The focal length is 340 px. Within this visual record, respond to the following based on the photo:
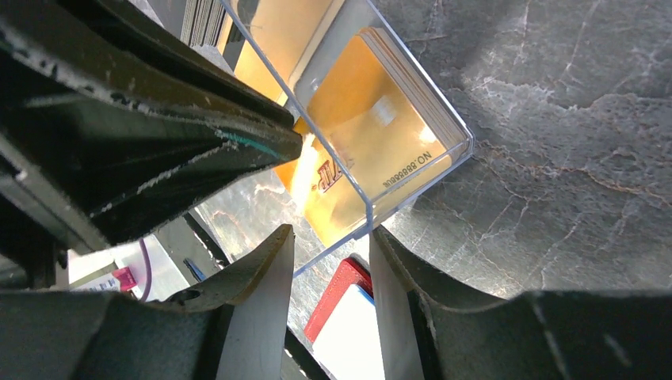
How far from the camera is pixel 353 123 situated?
13.7 cm

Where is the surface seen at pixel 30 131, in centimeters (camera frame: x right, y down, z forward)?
(-6.9, -1.4, 7.7)

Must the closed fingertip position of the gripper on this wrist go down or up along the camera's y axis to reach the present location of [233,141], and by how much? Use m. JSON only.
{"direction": "up", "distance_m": 0.035}

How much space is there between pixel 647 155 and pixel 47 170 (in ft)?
0.499

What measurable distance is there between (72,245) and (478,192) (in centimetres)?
13.8

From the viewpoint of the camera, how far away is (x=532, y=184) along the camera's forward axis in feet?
0.368

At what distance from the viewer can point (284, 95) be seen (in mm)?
176

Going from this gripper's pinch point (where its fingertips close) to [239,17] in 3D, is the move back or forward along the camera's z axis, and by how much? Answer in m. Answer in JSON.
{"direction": "forward", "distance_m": 0.026}

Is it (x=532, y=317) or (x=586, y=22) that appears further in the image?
(x=586, y=22)

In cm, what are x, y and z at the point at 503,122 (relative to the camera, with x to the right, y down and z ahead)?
(5.5, -2.3, 11.2)

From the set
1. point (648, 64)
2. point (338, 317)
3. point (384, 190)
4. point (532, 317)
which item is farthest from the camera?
point (338, 317)

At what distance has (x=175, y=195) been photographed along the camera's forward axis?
12.8cm

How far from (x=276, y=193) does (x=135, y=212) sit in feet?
0.357

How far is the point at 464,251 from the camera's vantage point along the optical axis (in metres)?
0.140

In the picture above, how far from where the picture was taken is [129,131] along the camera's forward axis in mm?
100

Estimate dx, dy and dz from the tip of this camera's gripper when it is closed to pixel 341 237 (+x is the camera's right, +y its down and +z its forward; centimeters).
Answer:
(0.5, 0.5, 1.6)

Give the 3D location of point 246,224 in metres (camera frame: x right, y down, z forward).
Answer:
(-0.071, 0.026, 0.274)

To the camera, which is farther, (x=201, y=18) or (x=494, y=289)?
(x=201, y=18)

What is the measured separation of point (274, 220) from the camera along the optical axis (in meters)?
0.240

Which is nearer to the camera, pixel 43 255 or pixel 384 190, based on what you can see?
pixel 43 255

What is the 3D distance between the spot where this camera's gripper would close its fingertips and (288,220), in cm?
8.2

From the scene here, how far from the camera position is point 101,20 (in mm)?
87

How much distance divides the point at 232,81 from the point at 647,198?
0.132 metres

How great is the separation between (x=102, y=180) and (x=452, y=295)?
105 millimetres

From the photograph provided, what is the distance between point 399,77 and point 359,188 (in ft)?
0.147

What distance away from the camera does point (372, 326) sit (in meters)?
0.189

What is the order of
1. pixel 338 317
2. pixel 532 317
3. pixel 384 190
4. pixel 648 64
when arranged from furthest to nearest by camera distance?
pixel 338 317 > pixel 384 190 > pixel 648 64 > pixel 532 317
